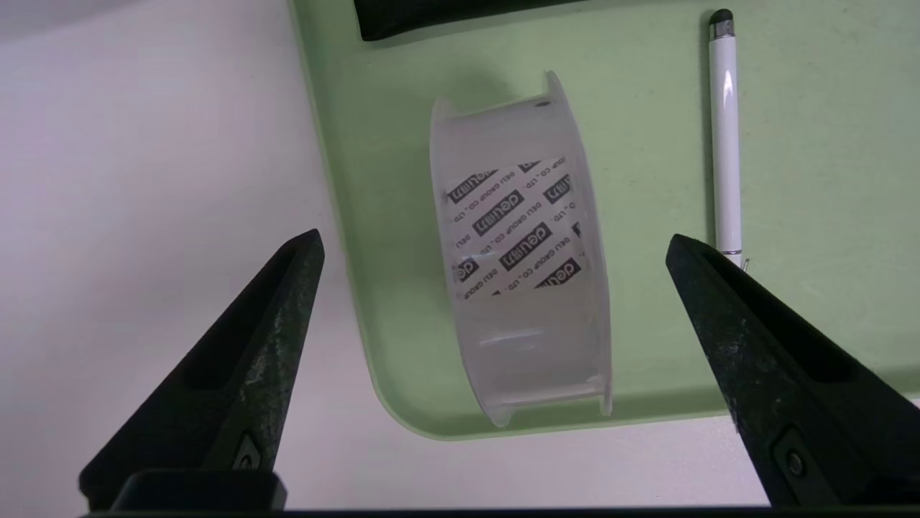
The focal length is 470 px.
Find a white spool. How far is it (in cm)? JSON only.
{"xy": [522, 262], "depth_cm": 10.8}
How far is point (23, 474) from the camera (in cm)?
27.4
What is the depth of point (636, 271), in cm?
19.8
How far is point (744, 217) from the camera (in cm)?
18.9
